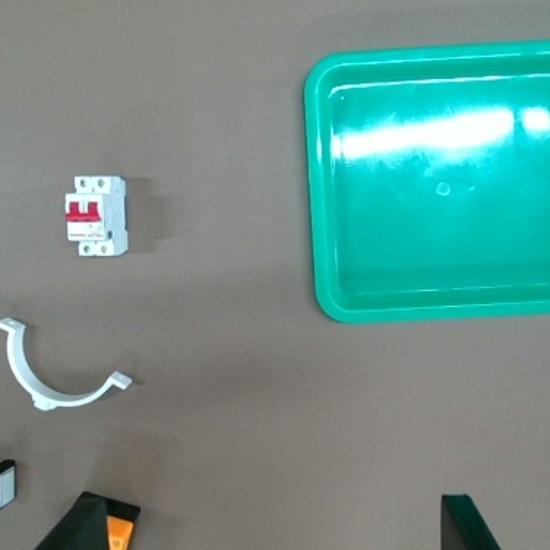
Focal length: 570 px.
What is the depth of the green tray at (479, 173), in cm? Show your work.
Actual size ~ 26.1 cm
Opposite edges: (475, 46), (491, 314)
Size in the image = sqrt((491 - 475)**2 + (314 - 46)**2) = 268 px
Distance = focal length * actual size / size in the image = 570 * 26.1 / 268 = 55.5 cm
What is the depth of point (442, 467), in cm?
64.0
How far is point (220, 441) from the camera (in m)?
0.64
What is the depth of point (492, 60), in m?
0.54
